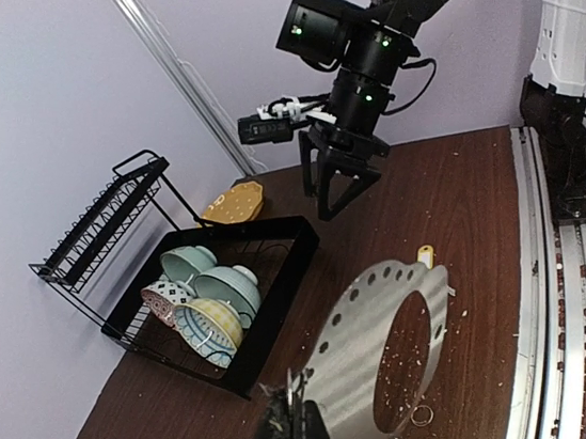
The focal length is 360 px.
Could you work out the distance between the point at (515, 390) and the point at (357, 212) (mm)?
Answer:
396
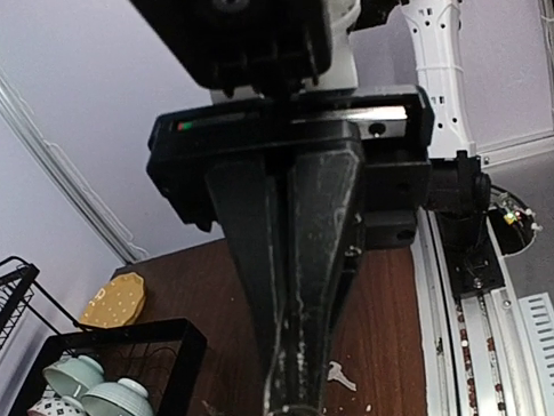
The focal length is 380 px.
Could you work out the distance between the point at (182, 286) and the silver key near (340, 378) (mm)?
Answer:
399
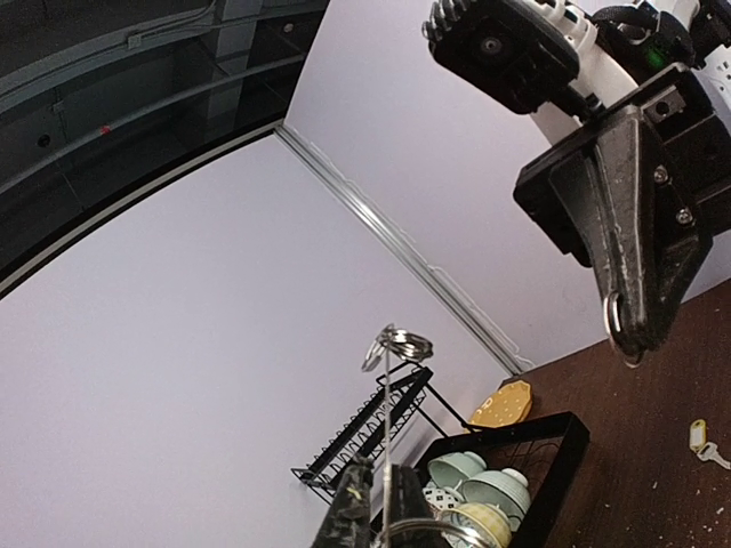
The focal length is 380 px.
Could you work out the distance between the point at (298, 381) and the point at (581, 107) (mm)?
Answer:
727
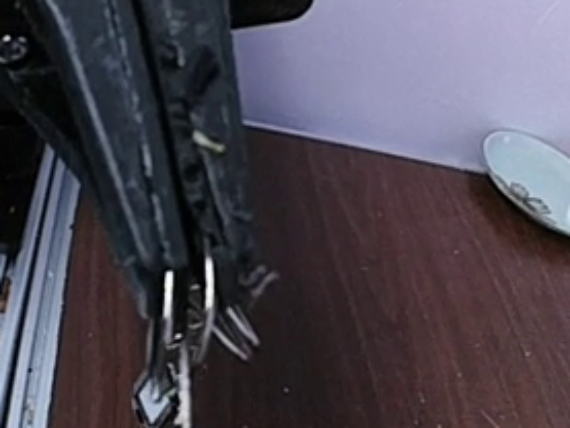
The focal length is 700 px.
Could you work out the distance between the point at (155, 309) and the point at (317, 46) (mm)?
Answer:
726
